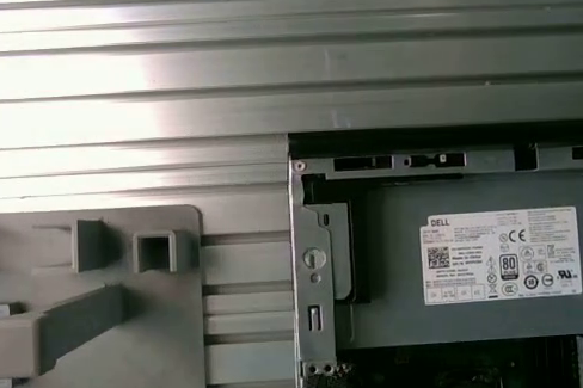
Q1. Before I go further, how long is the white label at (x=507, y=254)? Roughly is fine.
A1. About 3 in

Q2. Give me the depth of the white label at (x=507, y=254). Roughly is fine.
A2. About 9 in

Q3. Is the white label at (x=507, y=254) more than 1 in in width?
A3. Yes

